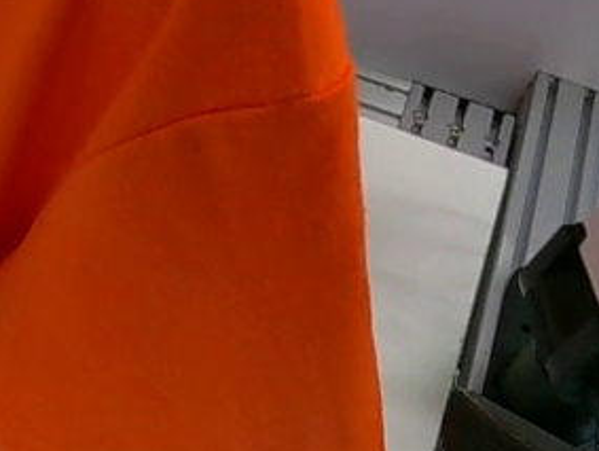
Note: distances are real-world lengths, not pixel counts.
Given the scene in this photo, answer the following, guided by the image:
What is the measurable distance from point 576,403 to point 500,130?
12.53 inches

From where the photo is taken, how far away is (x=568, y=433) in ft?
1.557

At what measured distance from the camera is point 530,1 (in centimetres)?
66.8

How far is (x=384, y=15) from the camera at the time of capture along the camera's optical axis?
70.5 cm

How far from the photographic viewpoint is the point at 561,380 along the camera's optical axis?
41.4cm

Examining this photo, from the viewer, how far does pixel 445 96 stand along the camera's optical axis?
71.6 centimetres

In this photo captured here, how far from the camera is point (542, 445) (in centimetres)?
11.9

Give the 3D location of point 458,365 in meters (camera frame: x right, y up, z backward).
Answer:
(0.101, -0.091, -0.540)

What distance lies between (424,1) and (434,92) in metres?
0.074

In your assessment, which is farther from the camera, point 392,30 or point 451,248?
point 392,30

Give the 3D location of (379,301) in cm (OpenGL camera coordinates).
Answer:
(5.2, -5.1, -55.5)

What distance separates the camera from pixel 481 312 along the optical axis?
1.845ft

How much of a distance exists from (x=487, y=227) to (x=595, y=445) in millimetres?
173

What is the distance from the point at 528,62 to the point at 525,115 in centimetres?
4.6

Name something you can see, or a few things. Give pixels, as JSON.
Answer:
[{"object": "orange cloth", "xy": [96, 119]}]

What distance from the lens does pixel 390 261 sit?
1.890ft
